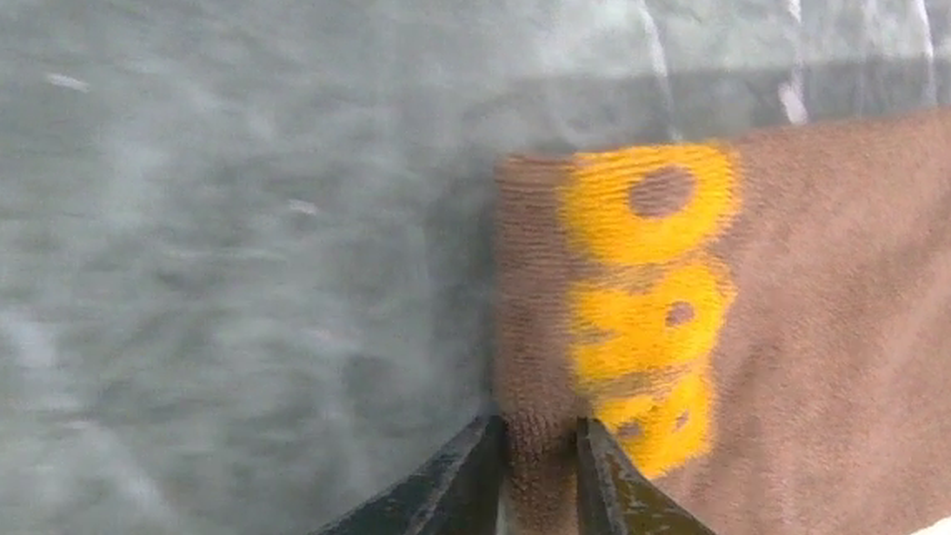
**Question for the scene: gripper goes 7.8cm ahead in its facing direction — is the yellow printed motif located at (645, 196) still beyond it?**
no

**Measure how far the towel located at (797, 296) is from the gripper's fingertips. Answer in cm.**
8cm

**how far is the yellow printed motif located at (645, 196) off the gripper centerline, left or right? Answer in cm.**
right by 2cm

